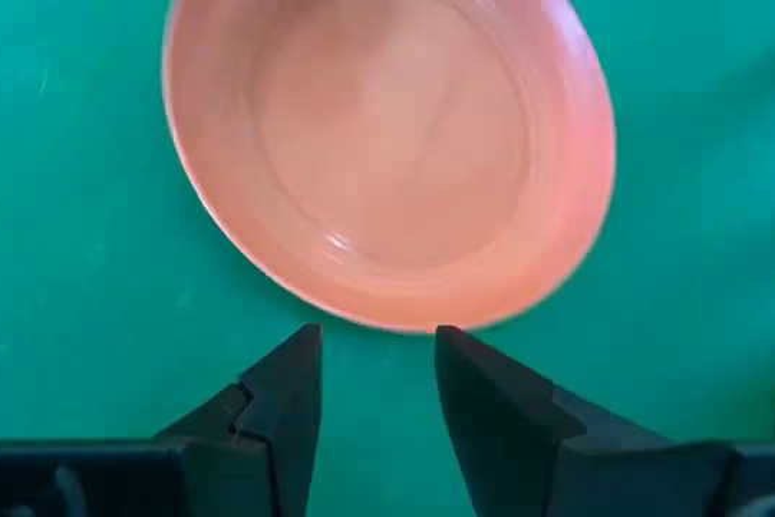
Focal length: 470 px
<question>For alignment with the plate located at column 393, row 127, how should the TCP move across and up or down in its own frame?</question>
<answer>right by 2.3 cm and up by 3.6 cm</answer>
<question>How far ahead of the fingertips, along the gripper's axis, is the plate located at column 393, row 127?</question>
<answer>19.7 cm</answer>
